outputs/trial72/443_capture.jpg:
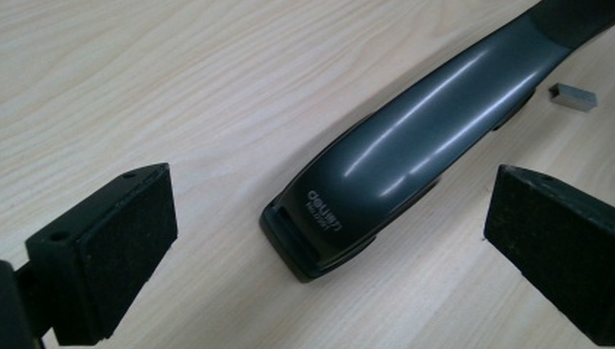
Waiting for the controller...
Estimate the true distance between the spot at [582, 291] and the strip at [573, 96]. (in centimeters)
25.7 cm
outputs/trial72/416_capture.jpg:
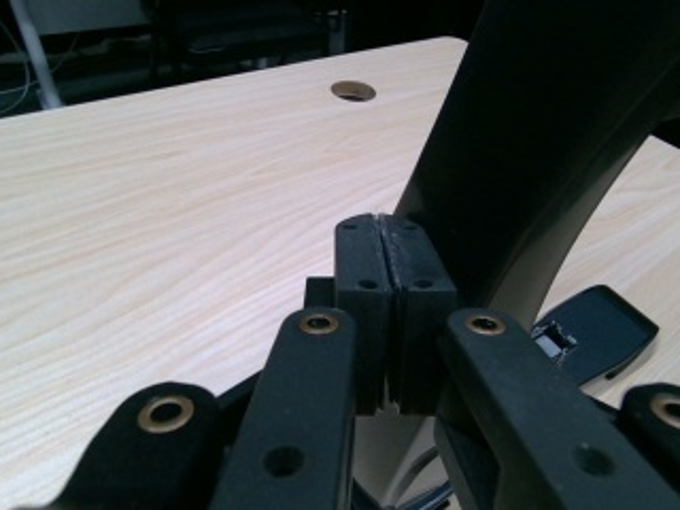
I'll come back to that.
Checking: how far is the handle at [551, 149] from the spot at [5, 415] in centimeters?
25.8 cm
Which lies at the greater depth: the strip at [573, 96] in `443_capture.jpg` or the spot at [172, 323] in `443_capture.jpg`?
the strip at [573, 96] in `443_capture.jpg`
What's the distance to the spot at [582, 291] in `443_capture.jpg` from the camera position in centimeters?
6.6 cm
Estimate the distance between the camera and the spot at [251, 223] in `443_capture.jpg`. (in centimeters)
17.8 cm
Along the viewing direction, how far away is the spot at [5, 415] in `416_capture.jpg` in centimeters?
21.8 cm
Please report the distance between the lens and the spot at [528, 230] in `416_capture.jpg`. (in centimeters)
9.0 cm
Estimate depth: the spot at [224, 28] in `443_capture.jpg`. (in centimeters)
22.8 cm
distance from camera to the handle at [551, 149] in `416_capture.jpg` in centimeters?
8.1 cm
